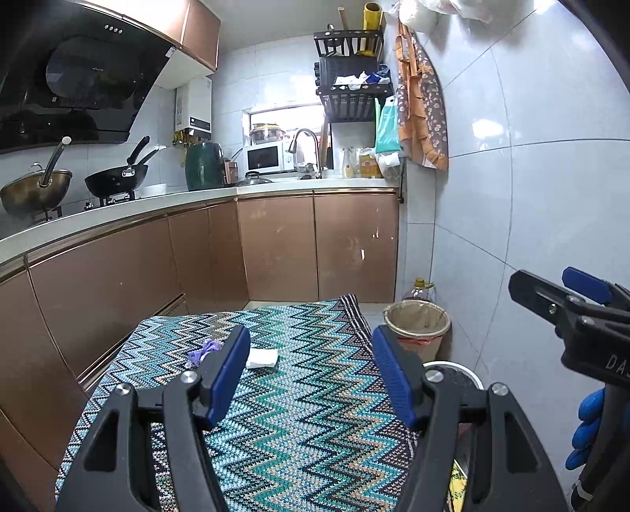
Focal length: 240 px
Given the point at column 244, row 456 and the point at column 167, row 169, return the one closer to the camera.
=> The closer one is the point at column 244, row 456.
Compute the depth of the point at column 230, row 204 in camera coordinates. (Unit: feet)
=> It's about 4 feet away.
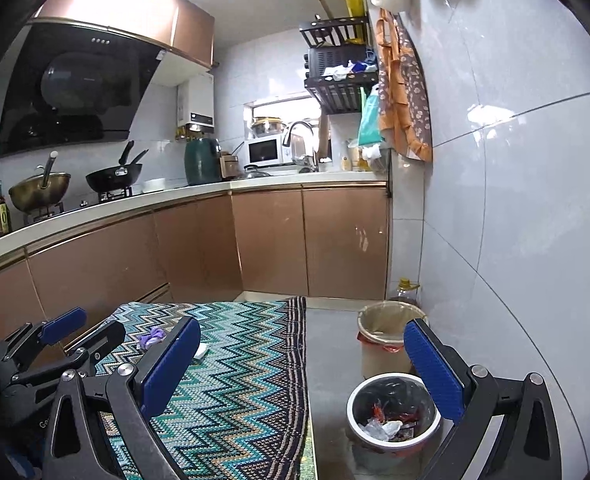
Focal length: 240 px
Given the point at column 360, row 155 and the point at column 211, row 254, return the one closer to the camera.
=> The closer one is the point at column 211, row 254.
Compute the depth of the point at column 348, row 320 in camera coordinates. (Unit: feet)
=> It's about 4 feet away.
